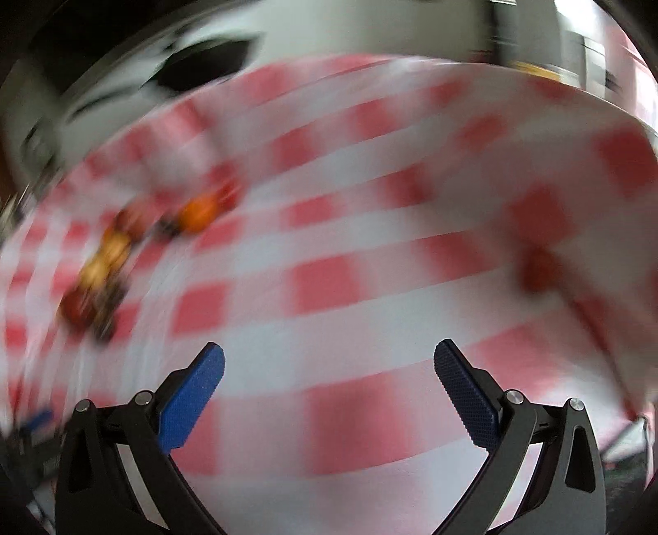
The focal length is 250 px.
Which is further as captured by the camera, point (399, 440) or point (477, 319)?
point (477, 319)

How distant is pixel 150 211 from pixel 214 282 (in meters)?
0.239

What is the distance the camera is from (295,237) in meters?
0.254

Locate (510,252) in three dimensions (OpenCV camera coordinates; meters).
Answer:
(0.167, -0.019, 0.191)

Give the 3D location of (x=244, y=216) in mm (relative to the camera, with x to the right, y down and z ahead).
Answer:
(-109, -72, 303)

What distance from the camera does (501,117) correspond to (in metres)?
0.170

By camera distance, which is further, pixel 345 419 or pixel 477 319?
pixel 477 319

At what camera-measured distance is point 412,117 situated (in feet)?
0.893

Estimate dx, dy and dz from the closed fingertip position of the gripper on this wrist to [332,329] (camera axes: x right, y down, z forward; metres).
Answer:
(0.000, 0.003, 0.044)

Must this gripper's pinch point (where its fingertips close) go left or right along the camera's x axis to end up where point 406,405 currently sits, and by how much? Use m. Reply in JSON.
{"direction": "right", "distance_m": 0.043}

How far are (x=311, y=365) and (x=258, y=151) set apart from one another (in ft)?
0.930

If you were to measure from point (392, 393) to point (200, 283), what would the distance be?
0.199 metres

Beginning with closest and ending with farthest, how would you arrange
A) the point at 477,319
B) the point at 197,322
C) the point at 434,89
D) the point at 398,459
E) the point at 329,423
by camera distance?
the point at 398,459 < the point at 329,423 < the point at 477,319 < the point at 197,322 < the point at 434,89

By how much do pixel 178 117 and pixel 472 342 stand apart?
0.406 metres

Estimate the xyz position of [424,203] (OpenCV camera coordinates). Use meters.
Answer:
(0.105, -0.077, 0.260)

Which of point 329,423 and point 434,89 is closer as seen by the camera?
point 329,423

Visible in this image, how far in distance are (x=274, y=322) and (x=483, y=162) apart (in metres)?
0.236

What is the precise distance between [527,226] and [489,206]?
44mm

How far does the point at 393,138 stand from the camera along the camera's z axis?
28.2 cm

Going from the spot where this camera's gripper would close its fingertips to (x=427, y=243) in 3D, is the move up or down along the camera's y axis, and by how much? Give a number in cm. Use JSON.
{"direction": "up", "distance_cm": 6.3}

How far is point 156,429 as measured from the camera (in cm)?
5.1

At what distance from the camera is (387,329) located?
0.546 ft

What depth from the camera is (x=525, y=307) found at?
0.155 metres

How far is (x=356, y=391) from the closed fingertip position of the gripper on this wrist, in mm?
38

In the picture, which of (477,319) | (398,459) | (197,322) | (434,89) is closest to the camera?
(398,459)

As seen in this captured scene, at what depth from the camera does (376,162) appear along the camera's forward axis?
290 mm

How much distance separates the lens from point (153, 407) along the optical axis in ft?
0.185
